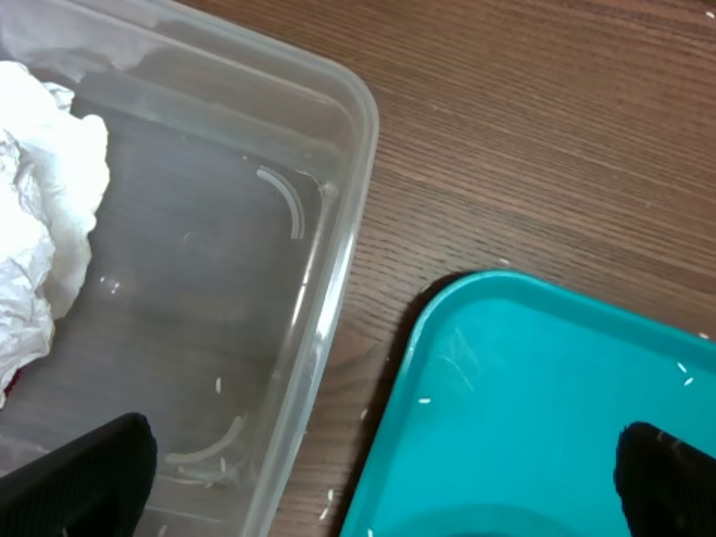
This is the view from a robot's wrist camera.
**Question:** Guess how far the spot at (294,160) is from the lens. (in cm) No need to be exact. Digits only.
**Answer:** 25

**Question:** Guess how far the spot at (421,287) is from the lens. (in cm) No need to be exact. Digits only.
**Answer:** 25

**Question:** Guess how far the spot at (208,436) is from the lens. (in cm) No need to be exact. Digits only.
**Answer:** 24

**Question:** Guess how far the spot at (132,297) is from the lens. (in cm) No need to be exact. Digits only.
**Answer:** 24

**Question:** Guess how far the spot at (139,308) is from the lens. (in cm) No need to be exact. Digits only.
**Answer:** 24

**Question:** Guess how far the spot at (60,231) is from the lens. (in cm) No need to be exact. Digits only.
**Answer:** 22

